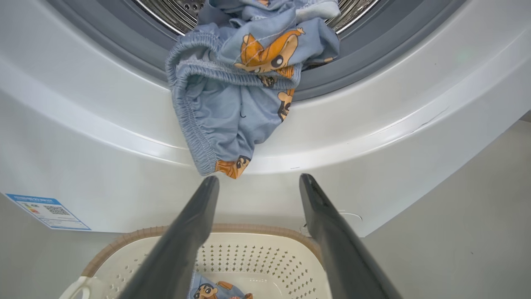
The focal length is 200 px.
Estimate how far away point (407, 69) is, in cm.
17.3
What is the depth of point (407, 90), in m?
0.185
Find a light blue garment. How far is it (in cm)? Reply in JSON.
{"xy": [238, 59], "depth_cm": 12.0}
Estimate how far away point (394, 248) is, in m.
0.427
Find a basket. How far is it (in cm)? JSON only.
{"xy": [262, 258], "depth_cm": 31.8}
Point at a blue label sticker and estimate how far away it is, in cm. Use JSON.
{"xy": [45, 208], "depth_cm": 25.8}
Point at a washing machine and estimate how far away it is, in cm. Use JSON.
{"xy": [400, 109], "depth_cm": 19.6}
